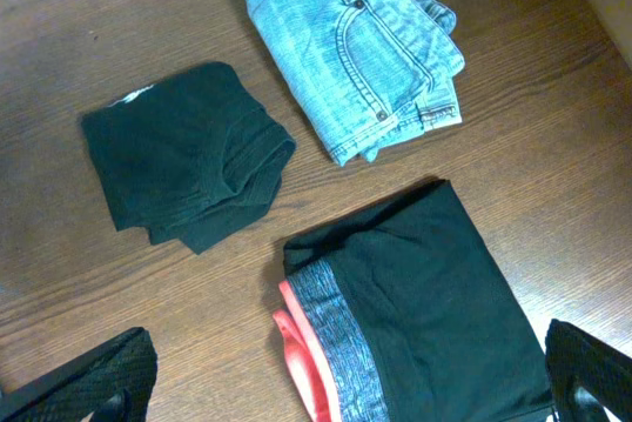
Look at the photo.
[INFO] the blue garment at (368, 57) up/down offset (gripper frame): Up 5.3 cm
[INFO] L/R of the blue garment at (368, 57) w.r.t. gripper: Right
[INFO] lateral correction for the teal garment at (190, 147): Left 12.9 cm
